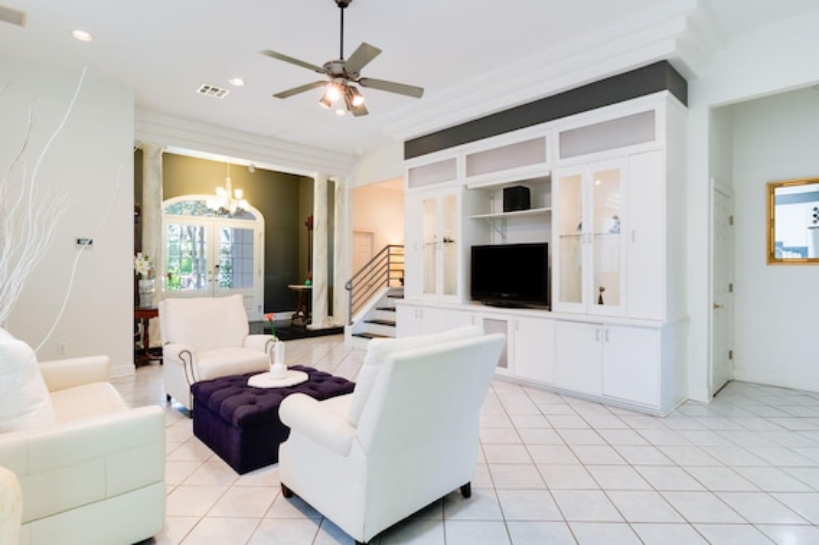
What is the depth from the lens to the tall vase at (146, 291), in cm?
580.9
